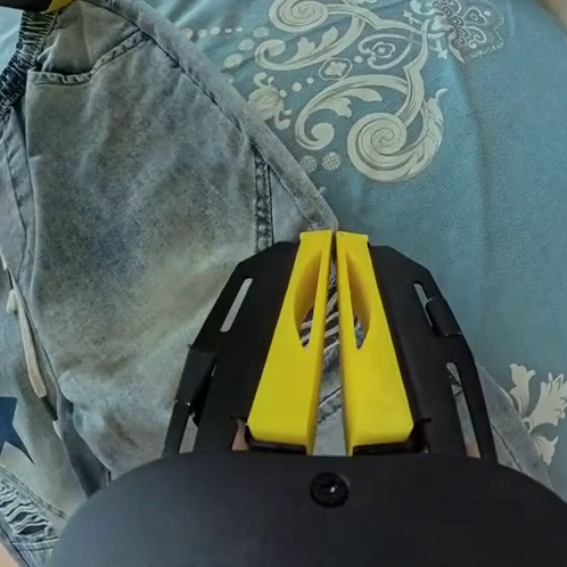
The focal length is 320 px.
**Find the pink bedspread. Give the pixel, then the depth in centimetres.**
pink bedspread not found

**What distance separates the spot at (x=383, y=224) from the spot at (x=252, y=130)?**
14.4 centimetres

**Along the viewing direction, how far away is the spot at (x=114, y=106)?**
26.7 centimetres

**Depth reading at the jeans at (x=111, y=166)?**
26.7 centimetres

